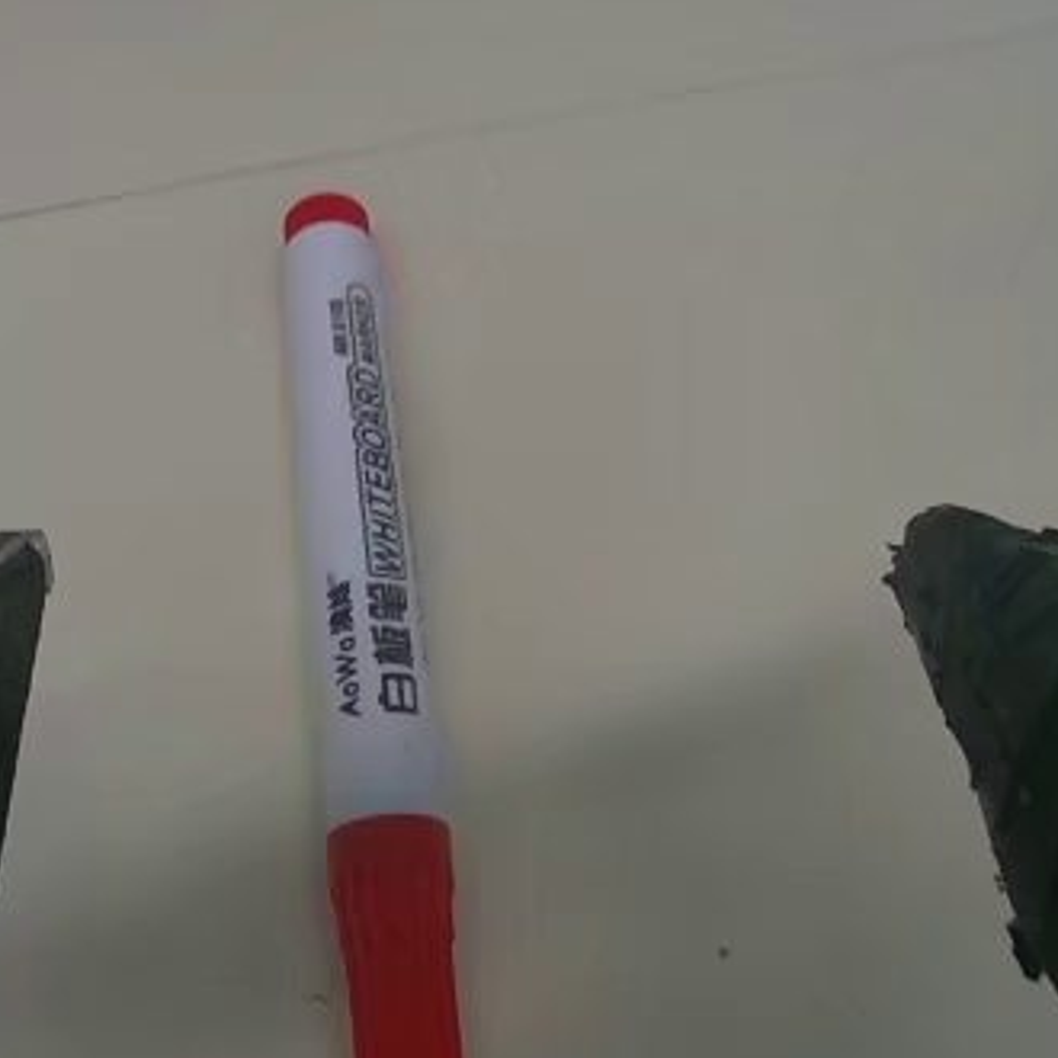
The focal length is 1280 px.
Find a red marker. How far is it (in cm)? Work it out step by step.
Location: (383, 742)
Endpoints: (322, 685), (424, 676)
Span in pixels = √((424 − 322)² + (685 − 676)²) = 102 px
Actual span ≈ 1.2 cm
Distance = focal length × actual span ÷ span in pixels = 1280 × 1.2 ÷ 102 = 15.1 cm
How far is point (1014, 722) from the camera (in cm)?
8.5
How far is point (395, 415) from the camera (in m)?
0.180
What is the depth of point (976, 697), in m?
0.090
